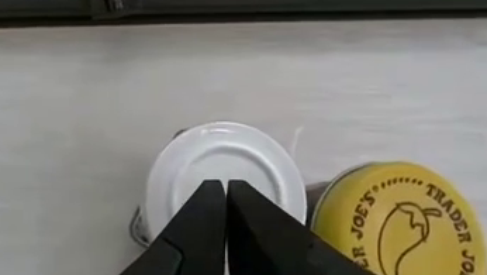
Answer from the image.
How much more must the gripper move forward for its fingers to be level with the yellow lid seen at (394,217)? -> Around 1.3 cm.
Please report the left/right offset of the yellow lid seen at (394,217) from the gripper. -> 4.8 cm to the right.
